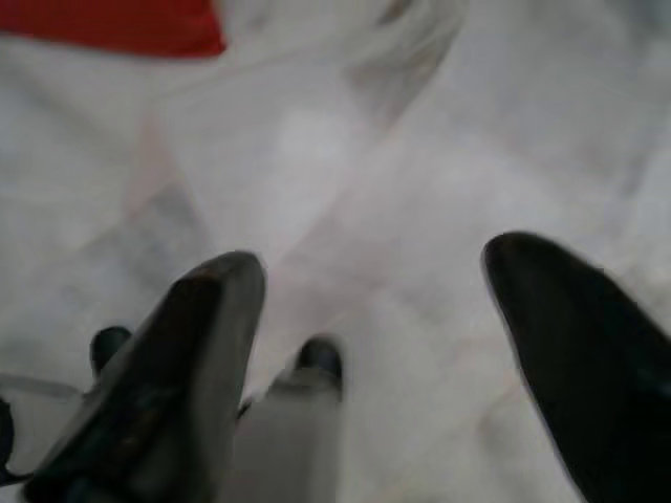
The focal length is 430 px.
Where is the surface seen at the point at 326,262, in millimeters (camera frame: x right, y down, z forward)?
(-10, 23, 621)

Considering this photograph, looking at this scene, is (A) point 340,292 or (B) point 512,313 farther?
(A) point 340,292

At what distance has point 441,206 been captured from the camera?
0.615 meters

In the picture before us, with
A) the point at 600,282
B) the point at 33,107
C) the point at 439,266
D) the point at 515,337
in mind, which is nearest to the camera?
the point at 600,282

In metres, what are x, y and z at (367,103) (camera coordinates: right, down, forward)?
(0.050, -0.210, 0.619)

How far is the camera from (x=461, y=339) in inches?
24.22

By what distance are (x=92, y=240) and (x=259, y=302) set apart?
2.116ft

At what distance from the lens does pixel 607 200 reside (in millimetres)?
642

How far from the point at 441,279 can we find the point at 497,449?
26.5cm

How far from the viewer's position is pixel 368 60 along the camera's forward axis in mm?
620

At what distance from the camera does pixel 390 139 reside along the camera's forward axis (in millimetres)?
617

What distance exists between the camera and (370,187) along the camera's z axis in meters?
0.618

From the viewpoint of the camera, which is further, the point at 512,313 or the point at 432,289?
the point at 432,289

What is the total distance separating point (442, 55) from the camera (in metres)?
0.624

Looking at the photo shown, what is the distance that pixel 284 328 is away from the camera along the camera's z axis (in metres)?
0.625

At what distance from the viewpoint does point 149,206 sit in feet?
2.078

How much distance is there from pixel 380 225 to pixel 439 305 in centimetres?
14.5

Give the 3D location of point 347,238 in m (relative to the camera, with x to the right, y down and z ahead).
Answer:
(0.020, -0.012, 0.620)

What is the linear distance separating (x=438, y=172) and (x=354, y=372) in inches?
12.51

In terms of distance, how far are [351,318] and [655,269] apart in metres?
0.446

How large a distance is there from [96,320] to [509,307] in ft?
2.218

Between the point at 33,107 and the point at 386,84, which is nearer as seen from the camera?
the point at 386,84

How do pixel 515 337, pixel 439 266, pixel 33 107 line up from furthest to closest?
1. pixel 33 107
2. pixel 439 266
3. pixel 515 337
